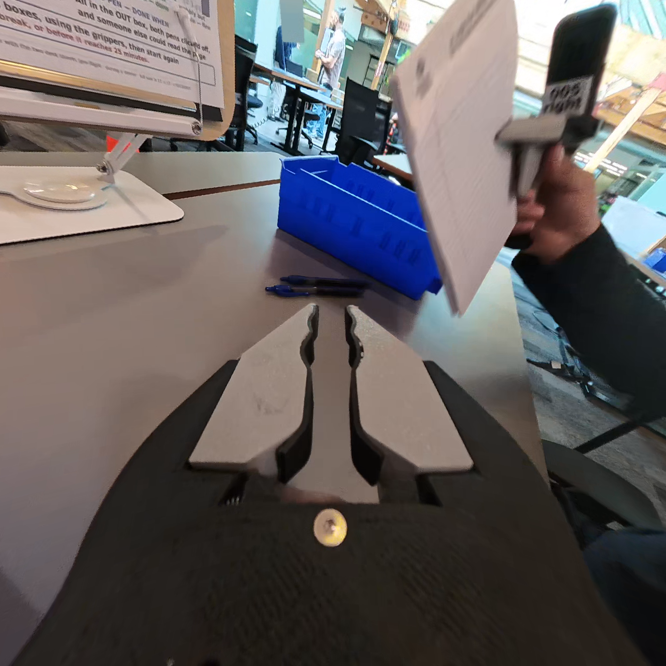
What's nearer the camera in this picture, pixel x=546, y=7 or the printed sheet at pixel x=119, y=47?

printed sheet at pixel x=119, y=47

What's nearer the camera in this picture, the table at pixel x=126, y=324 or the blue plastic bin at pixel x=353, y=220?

table

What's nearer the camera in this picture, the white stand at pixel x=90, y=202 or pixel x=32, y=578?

pixel x=32, y=578

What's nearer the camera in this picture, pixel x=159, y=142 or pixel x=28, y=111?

pixel x=28, y=111

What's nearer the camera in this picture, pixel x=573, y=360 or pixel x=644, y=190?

pixel x=573, y=360

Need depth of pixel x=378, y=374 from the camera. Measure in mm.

89

